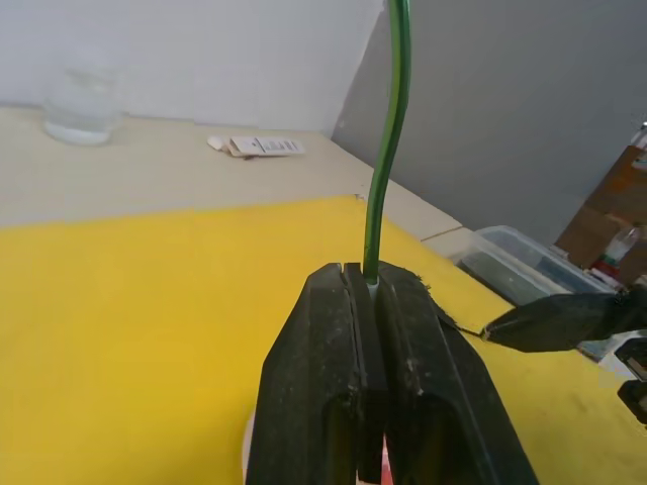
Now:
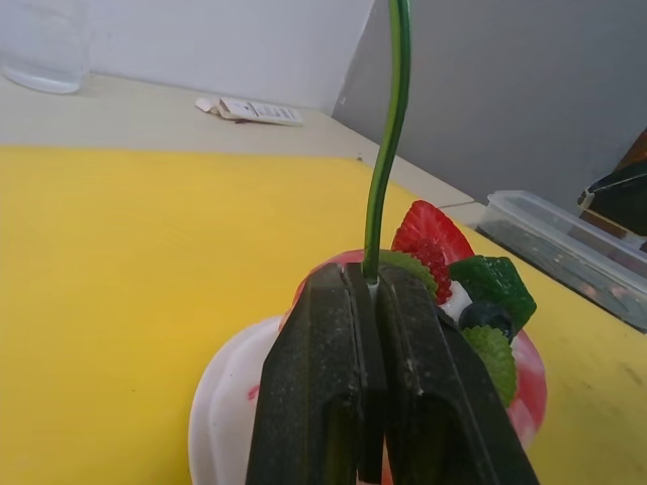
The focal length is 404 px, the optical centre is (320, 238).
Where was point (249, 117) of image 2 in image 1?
[256, 153]
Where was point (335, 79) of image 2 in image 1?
[334, 104]
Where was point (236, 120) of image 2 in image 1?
[244, 157]
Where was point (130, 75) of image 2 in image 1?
[148, 115]
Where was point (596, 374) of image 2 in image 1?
[547, 403]
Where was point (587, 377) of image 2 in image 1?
[539, 406]
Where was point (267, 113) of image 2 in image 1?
[272, 147]
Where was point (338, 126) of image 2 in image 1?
[336, 151]
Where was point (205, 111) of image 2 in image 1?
[217, 149]
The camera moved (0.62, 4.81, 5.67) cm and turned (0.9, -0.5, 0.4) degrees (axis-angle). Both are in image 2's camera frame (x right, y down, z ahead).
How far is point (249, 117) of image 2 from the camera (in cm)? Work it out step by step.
Match in image 1: (256, 153)
Lens distortion: small
Without the rotation = (256, 153) rotated by (-0.9, 0.5, -0.4) degrees = (259, 160)
Shift in y = 160 − 117 = 43 px
Pixels from centre = 160 − 238 = -78 px
Depth = (focal length × move down − pixels from centre × move ahead) / shift = (404 × 4.81 − (-78) × 5.67) / 43 = (1943.24 − (-442.26)) / 43 = 2385.5 / 43 = 55.5 cm
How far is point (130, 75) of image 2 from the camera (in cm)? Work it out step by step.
Match in image 1: (148, 115)
Lens distortion: small
Without the rotation = (148, 115) rotated by (-0.9, 0.5, -0.4) degrees = (152, 124)
Shift in y = 124 − 75 = 49 px
Pixels from centre = 124 − 238 = -114 px
Depth = (focal length × move down − pixels from centre × move ahead) / shift = (404 × 4.81 − (-114) × 5.67) / 49 = (1943.24 − (-646.38)) / 49 = 2589.62 / 49 = 52.8 cm
